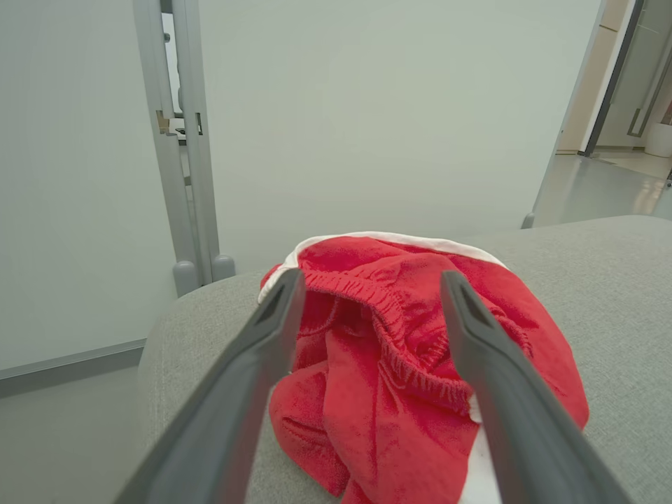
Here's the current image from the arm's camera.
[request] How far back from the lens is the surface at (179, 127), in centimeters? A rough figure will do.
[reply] 55cm
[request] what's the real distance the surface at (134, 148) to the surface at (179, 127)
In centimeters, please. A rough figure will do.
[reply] 7cm
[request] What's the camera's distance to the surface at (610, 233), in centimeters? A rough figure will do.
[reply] 59cm
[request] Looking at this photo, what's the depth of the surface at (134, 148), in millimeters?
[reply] 535mm
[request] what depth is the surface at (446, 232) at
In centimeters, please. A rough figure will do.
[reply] 89cm
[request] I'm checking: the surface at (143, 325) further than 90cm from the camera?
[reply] no
